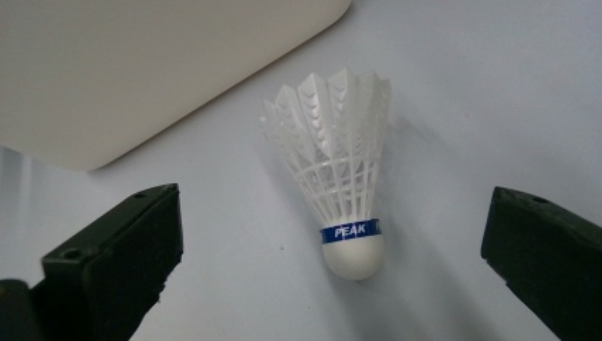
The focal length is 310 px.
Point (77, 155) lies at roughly 19.3 cm from the camera.
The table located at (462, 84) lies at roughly 16.2 cm from the camera.
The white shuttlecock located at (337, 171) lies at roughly 12.4 cm from the camera.
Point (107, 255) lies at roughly 5.9 cm from the camera.
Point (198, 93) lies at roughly 19.2 cm from the camera.
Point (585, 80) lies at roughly 14.4 cm from the camera.
